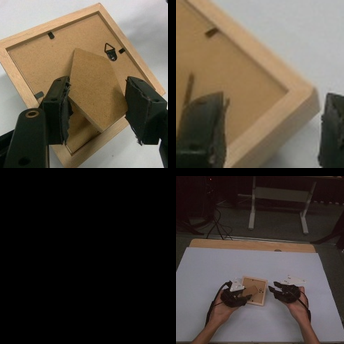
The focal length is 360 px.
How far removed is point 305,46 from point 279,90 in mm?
114

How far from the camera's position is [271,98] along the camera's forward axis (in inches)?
6.66

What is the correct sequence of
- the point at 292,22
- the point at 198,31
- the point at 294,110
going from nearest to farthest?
the point at 294,110 < the point at 198,31 < the point at 292,22

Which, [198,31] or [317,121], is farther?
[317,121]

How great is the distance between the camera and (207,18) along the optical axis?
20.0 centimetres

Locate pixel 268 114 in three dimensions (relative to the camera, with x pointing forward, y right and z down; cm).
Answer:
(16.1, 0.3, 1.4)

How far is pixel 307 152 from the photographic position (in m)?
0.21

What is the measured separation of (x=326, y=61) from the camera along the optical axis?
0.27 m

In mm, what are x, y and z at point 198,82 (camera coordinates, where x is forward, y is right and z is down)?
(184, -32, -1)

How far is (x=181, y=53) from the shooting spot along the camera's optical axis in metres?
0.20

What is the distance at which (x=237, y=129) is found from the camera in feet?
0.54

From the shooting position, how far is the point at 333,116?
0.10 metres

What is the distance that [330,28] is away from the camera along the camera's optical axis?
0.956 feet

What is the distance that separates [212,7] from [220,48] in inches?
1.06

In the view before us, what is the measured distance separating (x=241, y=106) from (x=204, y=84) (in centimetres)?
2.5

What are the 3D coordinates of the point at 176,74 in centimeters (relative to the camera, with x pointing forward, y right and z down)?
(18.0, -4.3, -0.5)

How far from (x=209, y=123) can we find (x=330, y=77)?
0.18 m

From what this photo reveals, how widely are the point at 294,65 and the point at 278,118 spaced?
0.11 m

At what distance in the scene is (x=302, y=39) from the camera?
0.28 m

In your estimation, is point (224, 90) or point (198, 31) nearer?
point (224, 90)

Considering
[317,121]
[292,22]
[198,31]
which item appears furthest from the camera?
[292,22]

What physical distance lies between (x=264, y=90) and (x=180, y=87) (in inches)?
1.70
